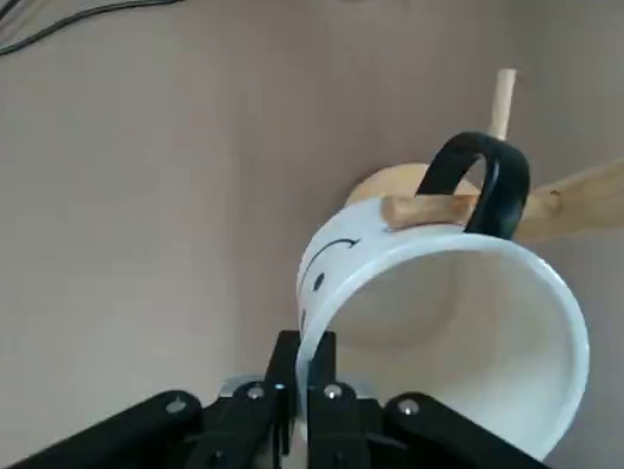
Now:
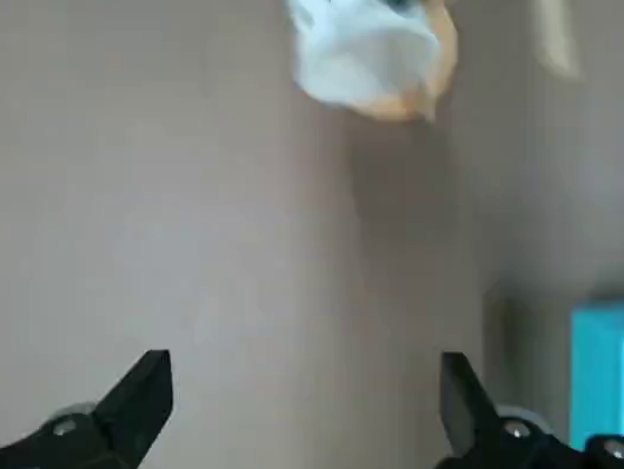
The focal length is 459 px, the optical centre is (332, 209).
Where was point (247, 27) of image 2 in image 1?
[264, 222]
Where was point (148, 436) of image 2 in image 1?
on the gripper
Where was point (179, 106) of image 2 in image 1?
[164, 311]
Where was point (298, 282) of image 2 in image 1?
out of view
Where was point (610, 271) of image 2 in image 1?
out of view
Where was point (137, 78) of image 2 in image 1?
[116, 271]
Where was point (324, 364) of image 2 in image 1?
out of view
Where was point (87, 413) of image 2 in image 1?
on the gripper
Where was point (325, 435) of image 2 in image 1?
out of view
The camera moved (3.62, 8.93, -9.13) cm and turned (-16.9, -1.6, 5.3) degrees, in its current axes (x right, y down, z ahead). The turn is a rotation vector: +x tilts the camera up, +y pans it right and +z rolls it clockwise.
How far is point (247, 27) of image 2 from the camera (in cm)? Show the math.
Same point in image 1: (264, 222)
Lens distortion: small
Corrected for the turn = (264, 222) rotated by (16.9, 1.6, -5.3) degrees = (270, 90)
Parallax in y = 90 − 27 = 63 px
Pixels from centre = 90 − 209 = -119 px
Depth = (focal length × move down − pixels from centre × move ahead) / parallax = (459 × 8.93 − (-119) × (-9.13)) / 63 = (4098.87 − 1086.47) / 63 = 3012.4 / 63 = 47.8 cm
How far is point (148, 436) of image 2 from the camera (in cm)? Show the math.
Same point in image 1: it moves with the camera, so can't triangulate
Estimated depth ≈ 12.5 cm
